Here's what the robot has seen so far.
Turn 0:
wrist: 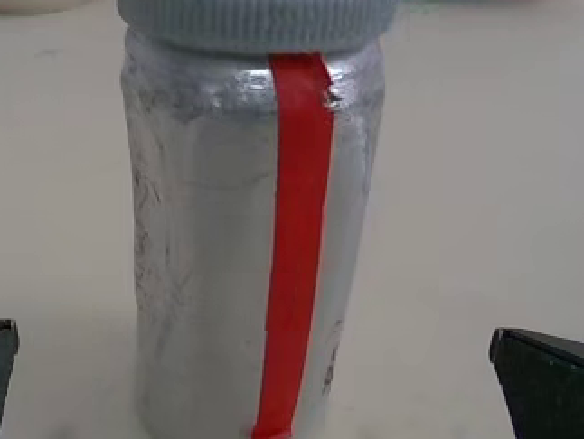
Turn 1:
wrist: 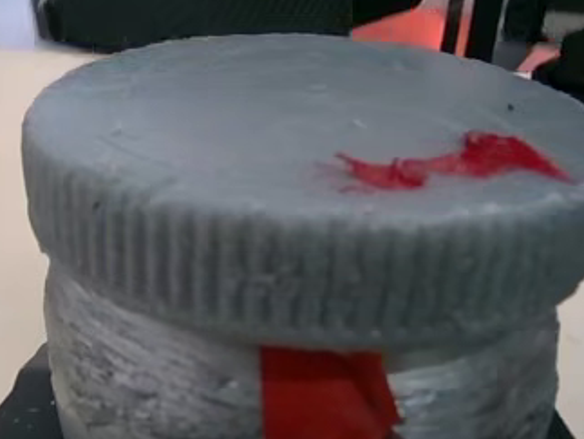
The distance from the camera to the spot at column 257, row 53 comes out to 7.8 centimeters.
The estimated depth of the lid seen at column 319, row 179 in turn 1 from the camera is 5.5 centimeters.
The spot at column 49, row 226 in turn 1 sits 5.4 centimeters from the camera.
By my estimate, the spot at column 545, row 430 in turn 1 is 6.5 centimeters from the camera.
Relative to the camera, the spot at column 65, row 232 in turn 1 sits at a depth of 5.3 centimeters.
